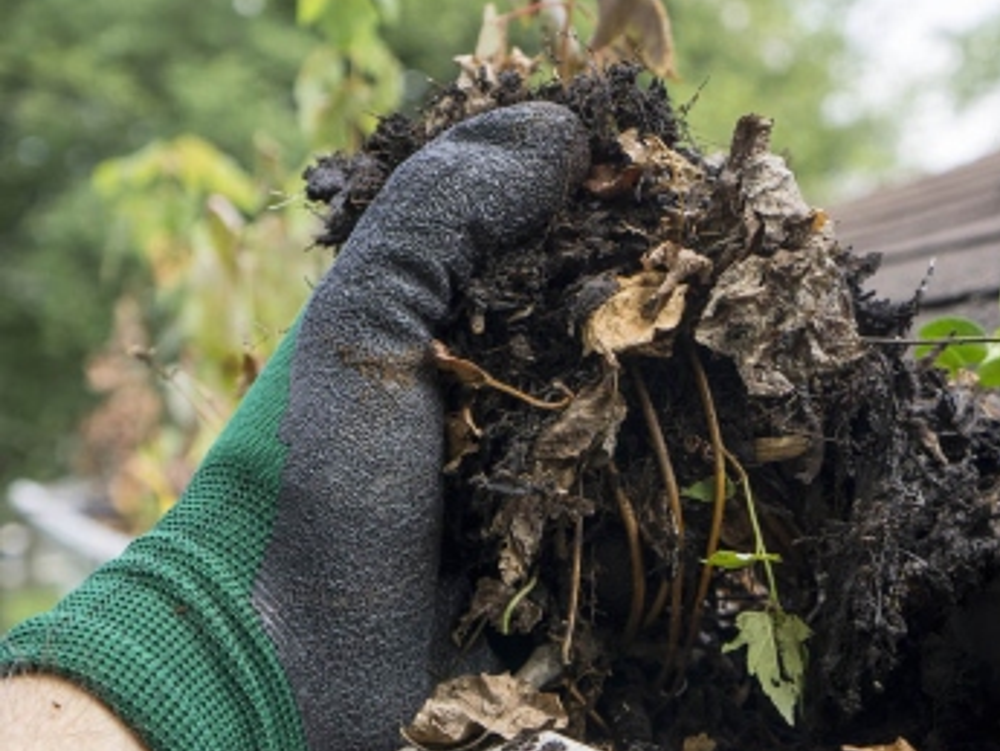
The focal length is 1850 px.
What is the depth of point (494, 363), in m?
0.482
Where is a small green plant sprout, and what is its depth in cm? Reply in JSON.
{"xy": [769, 621], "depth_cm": 46.9}
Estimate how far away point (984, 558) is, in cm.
44.9
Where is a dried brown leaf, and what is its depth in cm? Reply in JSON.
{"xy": [784, 320], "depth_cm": 46.3}
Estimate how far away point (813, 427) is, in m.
0.467
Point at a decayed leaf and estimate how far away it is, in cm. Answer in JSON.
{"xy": [557, 474], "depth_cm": 46.1}
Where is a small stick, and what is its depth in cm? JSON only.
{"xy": [714, 511], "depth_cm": 46.6}
